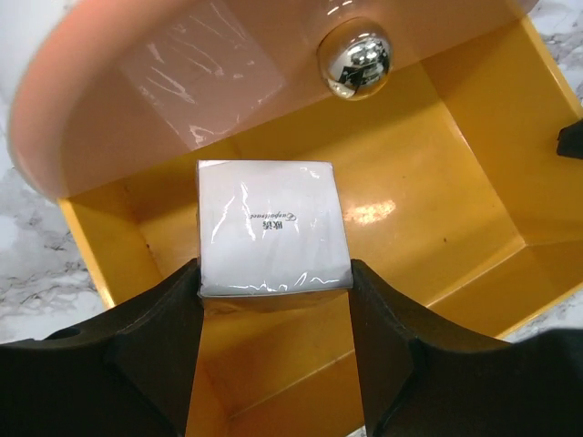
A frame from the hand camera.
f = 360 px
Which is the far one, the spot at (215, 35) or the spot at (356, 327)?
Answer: the spot at (356, 327)
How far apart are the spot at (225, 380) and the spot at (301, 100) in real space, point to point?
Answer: 14.9 cm
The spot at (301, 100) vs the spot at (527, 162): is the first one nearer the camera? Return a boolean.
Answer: true
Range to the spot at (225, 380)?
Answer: 19.2 cm
